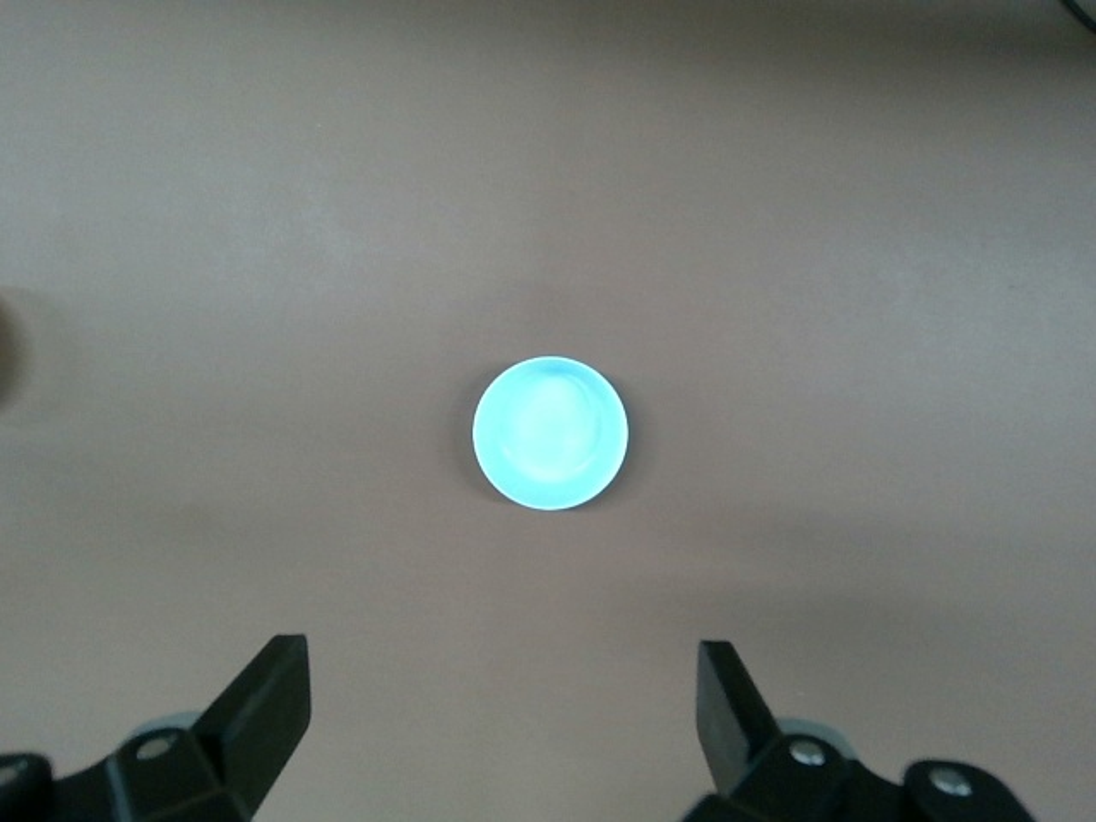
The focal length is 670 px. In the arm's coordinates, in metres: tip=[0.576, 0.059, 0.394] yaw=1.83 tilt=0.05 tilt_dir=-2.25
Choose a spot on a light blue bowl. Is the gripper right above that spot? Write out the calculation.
Light blue bowl: pixel (550, 427)
Spot straight below the gripper: (549, 449)
Error right in the image ≈ 0.001 m
Error up in the image ≈ 0.019 m
Image right, in the arm's axes = (cos(yaw), sin(yaw)) = (cos(1.83), sin(1.83)) = (-0.256, 0.967)
Image up, in the arm's axes = (-sin(yaw), cos(yaw)) = (-0.967, -0.256)
Move = error right · image right + error up · image up = 0.001 · (-0.256, 0.967) + 0.019 · (-0.967, -0.256) = (-0.019, -0.004) m
New position = tip + move = (0.576, 0.059) + (-0.019, -0.004) = (0.557, 0.055) m
Length of the move = √((-0.019)² + (-0.004)²) = 0.019 m
Lined up (within 0.02 m)? 0.019 < 0.02, so yes
